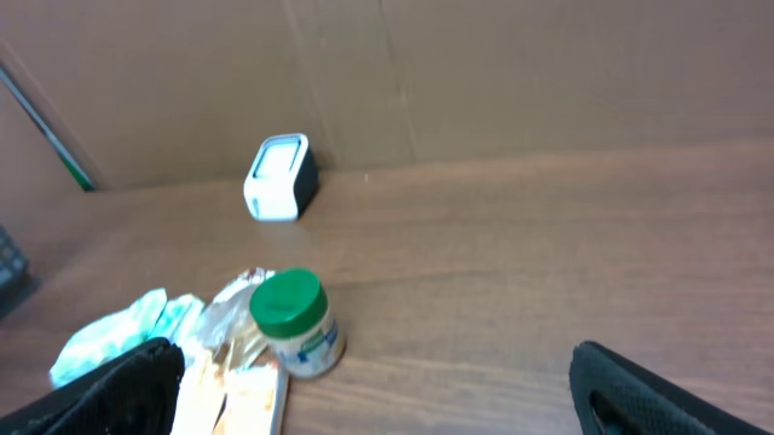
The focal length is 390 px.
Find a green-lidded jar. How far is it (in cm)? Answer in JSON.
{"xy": [288, 302], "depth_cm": 33.8}
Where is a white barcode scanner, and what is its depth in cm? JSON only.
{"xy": [283, 179], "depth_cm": 58.2}
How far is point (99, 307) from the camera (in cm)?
53.8
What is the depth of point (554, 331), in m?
0.348
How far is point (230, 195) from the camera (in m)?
0.734
